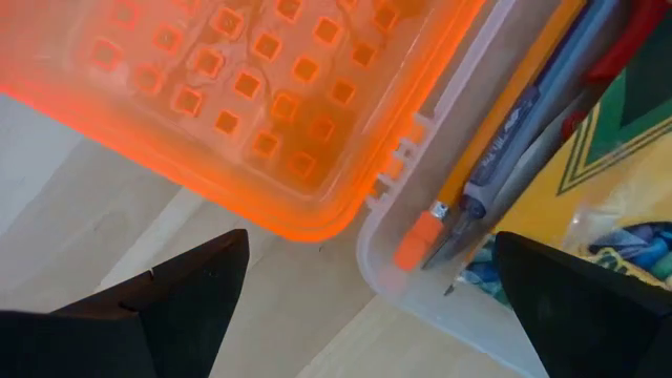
The lid near [255, 96] is positioned to the gripper's left.
The remaining forward travel before the fingers are even with the lid near [255, 96] is 0.045 metres.
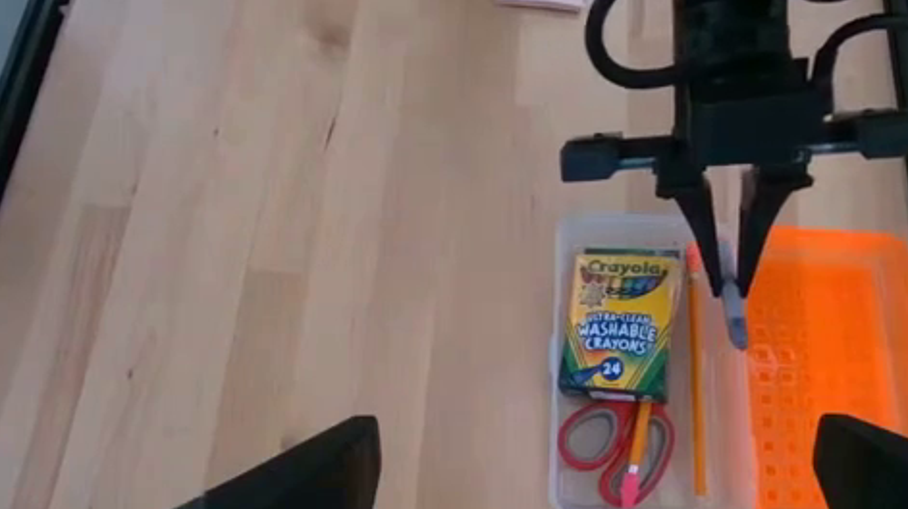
The orange lid near [843, 340] is positioned to the gripper's right.
The remaining forward travel before the fingers are even with the yellow-green crayon box near [629, 280] is 0.325 metres.
